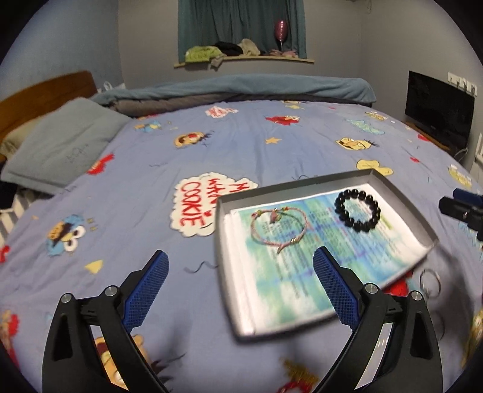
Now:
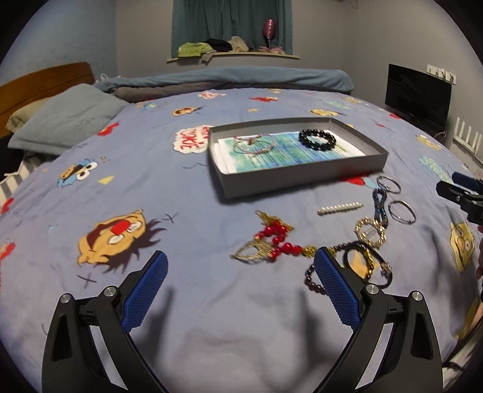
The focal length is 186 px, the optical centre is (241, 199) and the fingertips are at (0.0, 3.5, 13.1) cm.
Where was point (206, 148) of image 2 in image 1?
[214, 227]
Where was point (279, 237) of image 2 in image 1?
out of view
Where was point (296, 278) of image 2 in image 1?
out of view
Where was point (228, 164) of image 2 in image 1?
[245, 270]
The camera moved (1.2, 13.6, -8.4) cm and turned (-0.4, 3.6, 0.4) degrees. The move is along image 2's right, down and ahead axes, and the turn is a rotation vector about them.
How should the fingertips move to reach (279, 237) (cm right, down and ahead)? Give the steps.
Same point in image 1: out of view, so can't triangulate
Estimated depth ≈ 17.6 cm
Right of the camera = (x - centre x) · depth / focal length = (279 - 241) · 17.6 / 186 = 3.6 cm
Down from the camera = (y - centre y) · depth / focal length = (237 - 199) · 17.6 / 186 = 3.6 cm
From the fingertips = (right, down, depth) - fingertips = (3.6, 3.6, 17.6) - (0.0, 3.5, 13.1) = (3.6, 0.1, 4.5) cm
Between the fingers? no
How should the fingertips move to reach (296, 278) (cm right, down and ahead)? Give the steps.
Same point in image 1: out of view, so can't triangulate
Estimated depth ≈ 14.0 cm
Right of the camera ≈ 4.6 cm
Down from the camera ≈ 6.5 cm
From the fingertips = (right, down, depth) - fingertips = (4.6, 6.5, 14.0) - (0.0, 3.5, 13.1) = (4.6, 3.0, 0.9) cm
Between the fingers? no
